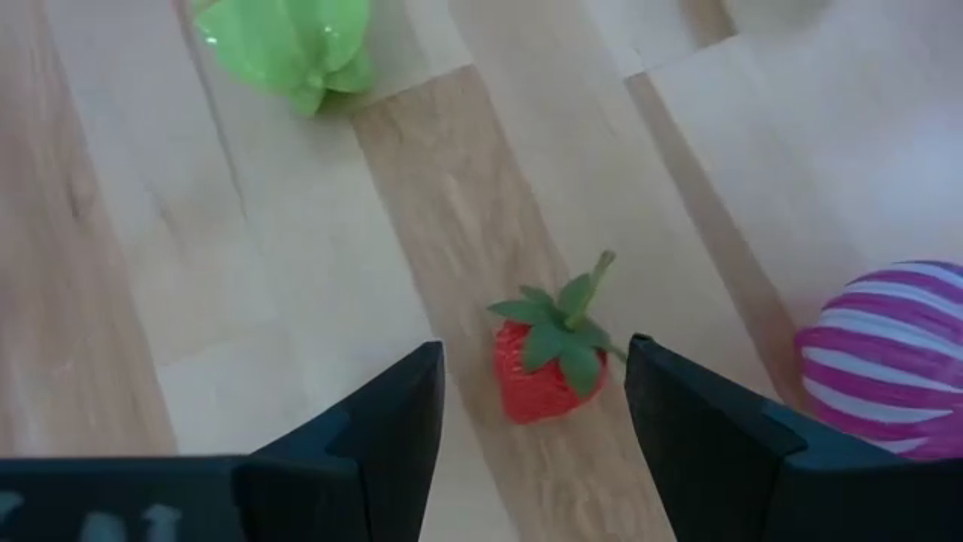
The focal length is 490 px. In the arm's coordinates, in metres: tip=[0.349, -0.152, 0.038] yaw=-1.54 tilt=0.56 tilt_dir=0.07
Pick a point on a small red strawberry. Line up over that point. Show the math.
Small red strawberry: at (549, 362)
Where the gripper would land: (528, 363)
Error right in the picture ≈ 0.005 m
Error up in the picture ≈ 0.001 m
Picture right, in the arm's axes = (cos(yaw), sin(yaw)) = (cos(-1.54), sin(-1.54)) = (0.031, -1.000)
Picture up, in the arm's axes = (-sin(yaw), cos(yaw)) = (1.000, 0.031)
Move = error right · picture right + error up · picture up = 0.005 · (0.031, -1.000) + 0.001 · (1.000, 0.031) = (0.001, -0.005) m
New position = tip + move = (0.349, -0.152) + (0.001, -0.005) = (0.350, -0.157) m
Distance to move = √(0.001² + (-0.005)²) = 0.005 m
Lined up before the move (within 0.02 m)? 0.005 < 0.02, so yes
